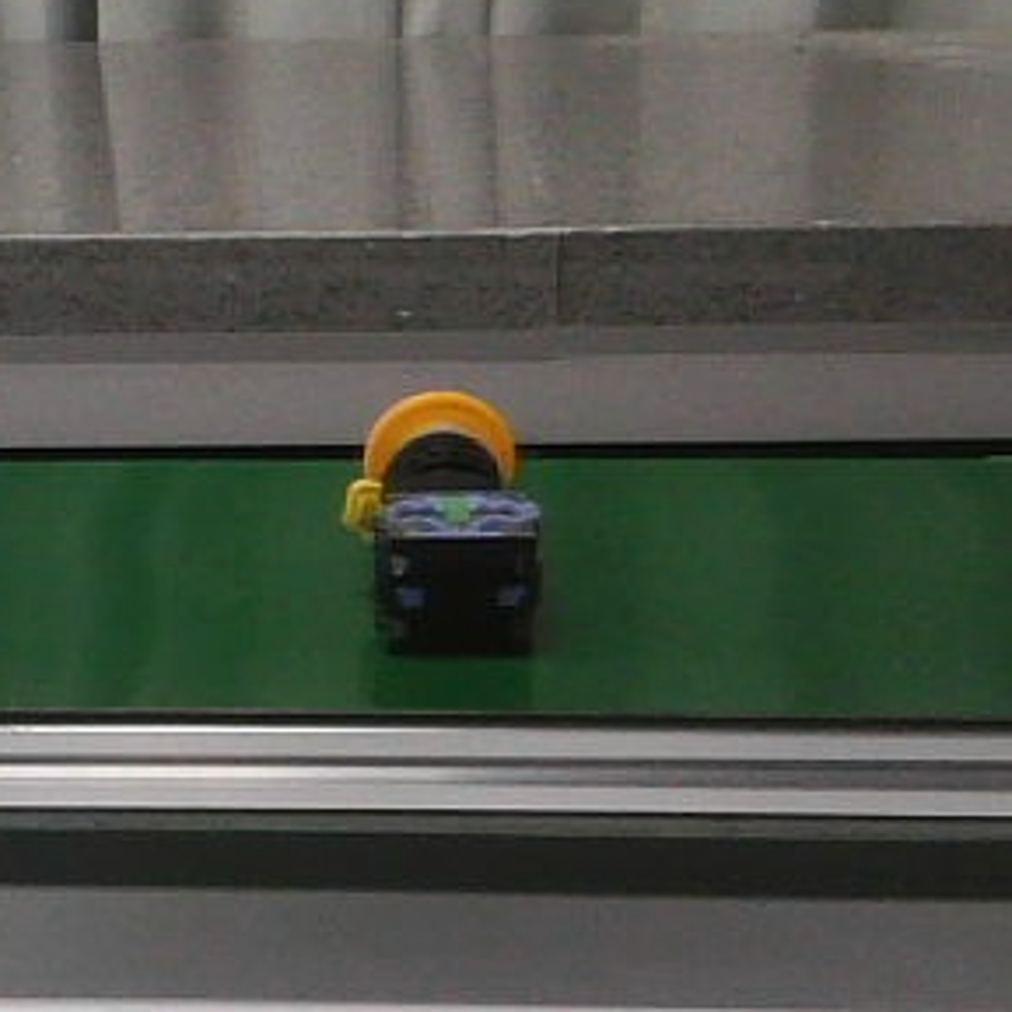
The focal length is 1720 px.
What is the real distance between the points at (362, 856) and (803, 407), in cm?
34.2
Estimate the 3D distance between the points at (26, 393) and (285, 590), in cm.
31.0
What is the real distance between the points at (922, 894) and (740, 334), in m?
0.314
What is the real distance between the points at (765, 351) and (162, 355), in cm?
23.6
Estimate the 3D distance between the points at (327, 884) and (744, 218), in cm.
34.6
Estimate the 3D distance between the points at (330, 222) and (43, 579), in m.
0.276
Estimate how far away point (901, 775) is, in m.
0.358
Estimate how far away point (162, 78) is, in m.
1.244
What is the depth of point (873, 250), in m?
0.639
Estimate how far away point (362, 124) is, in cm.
123.7
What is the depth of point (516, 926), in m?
0.401
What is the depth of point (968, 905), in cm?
40.6
